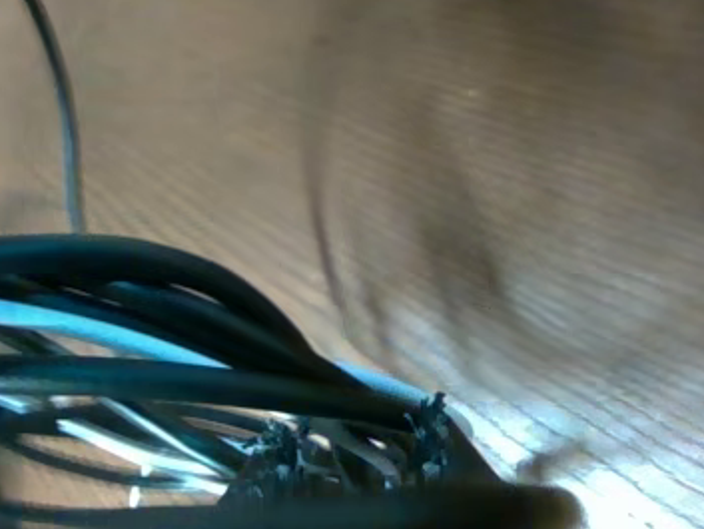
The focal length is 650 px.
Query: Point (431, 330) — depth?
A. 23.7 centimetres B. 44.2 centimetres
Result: A
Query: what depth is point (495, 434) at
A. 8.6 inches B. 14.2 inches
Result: A
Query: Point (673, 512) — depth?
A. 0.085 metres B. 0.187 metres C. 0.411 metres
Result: B
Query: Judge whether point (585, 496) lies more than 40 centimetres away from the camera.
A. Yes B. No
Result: B
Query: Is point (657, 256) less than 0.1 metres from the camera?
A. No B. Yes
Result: A
